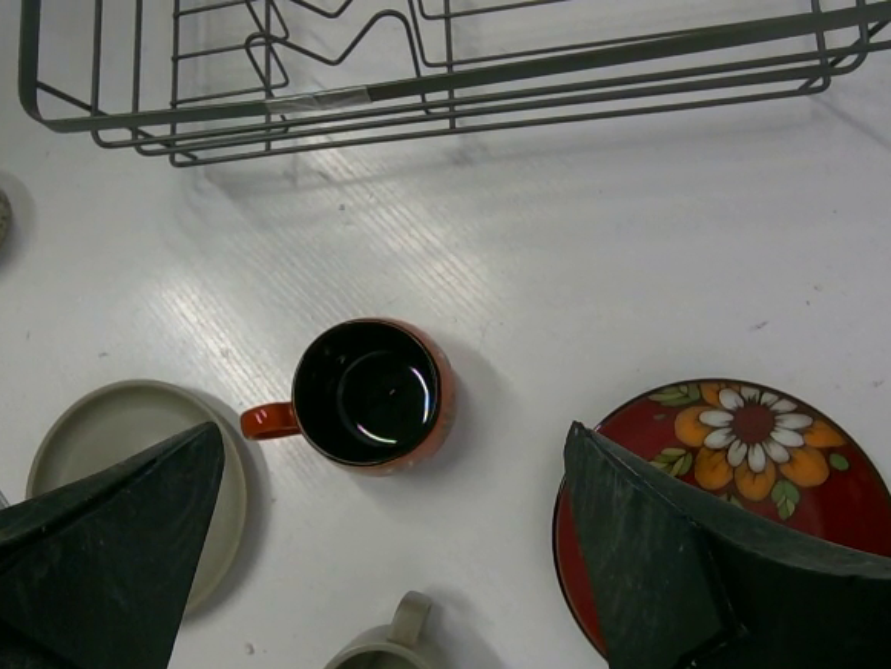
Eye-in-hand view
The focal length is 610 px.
1. Moving sideways, through which edge could the red floral plate at 746,444 leave the frame only after the longer trip: right or left?
Left
2. With pixel x increasing to the right, is the red floral plate at 746,444's x-coordinate minus the image centre's x positive or negative?
Positive
